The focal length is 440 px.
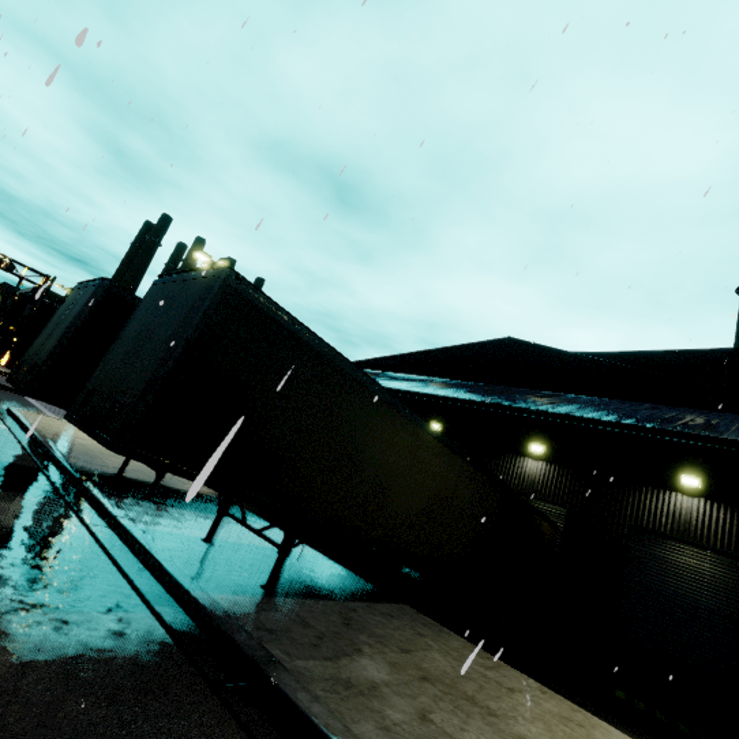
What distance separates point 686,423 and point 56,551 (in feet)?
45.1

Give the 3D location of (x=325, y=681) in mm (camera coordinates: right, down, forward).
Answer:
(-502, 3518, 5161)

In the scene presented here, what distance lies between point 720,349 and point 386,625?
15.4 meters

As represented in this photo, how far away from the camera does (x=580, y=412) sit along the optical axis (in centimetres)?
1223

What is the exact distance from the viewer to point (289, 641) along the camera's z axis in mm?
5847

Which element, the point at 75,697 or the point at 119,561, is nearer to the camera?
the point at 75,697

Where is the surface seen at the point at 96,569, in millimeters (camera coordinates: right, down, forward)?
(-4006, 2910, 6563)

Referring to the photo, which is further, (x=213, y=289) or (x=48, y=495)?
(x=48, y=495)

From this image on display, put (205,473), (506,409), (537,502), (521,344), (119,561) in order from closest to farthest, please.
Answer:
1. (205,473)
2. (119,561)
3. (506,409)
4. (537,502)
5. (521,344)

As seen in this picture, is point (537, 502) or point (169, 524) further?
point (537, 502)

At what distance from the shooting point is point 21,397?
27.0 metres

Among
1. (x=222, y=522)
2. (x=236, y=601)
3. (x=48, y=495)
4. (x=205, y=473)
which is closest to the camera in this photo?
(x=205, y=473)

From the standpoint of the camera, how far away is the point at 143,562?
717 cm

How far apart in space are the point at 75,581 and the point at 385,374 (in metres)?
17.9

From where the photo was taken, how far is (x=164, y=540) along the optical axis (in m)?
8.12

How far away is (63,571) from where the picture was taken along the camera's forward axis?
6.10 metres

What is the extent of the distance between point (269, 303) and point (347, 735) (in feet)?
17.3

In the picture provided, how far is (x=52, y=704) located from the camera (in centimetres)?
372

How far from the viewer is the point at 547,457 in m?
17.6

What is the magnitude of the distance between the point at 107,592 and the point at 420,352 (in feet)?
63.5

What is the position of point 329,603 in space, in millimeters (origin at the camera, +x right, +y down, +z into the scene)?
(-713, 4126, 7994)

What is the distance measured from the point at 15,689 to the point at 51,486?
763 centimetres

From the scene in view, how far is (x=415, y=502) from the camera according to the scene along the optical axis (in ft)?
32.5
